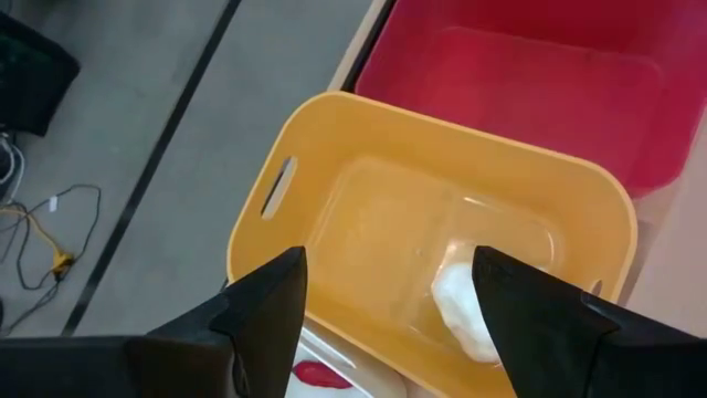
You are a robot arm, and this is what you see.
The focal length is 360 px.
* **less depth (the orange basket near [330, 210] vs the point at [641, 290]):** the point at [641, 290]
* **distance camera to the point at [397, 156]:** 27.2 cm
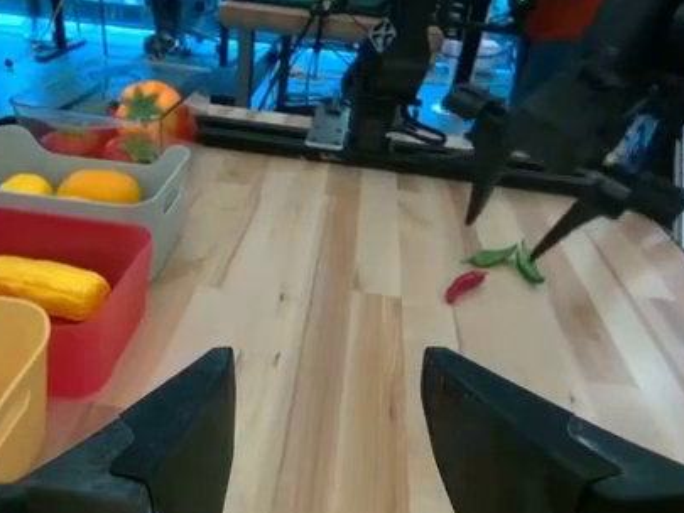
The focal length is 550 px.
* **less depth (the yellow corn near [38, 284] vs the point at [500, 193]):** the yellow corn near [38, 284]
* **distance camera to the point at [169, 422]:** 7.0 cm
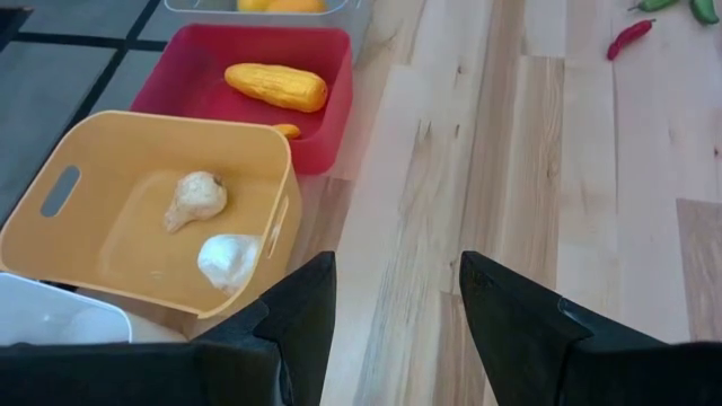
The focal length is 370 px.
* **less depth (the point at [326, 80] vs the point at [575, 240]):** the point at [575, 240]
* **distance camera to the yellow corn near [276, 86]:** 35.6 cm
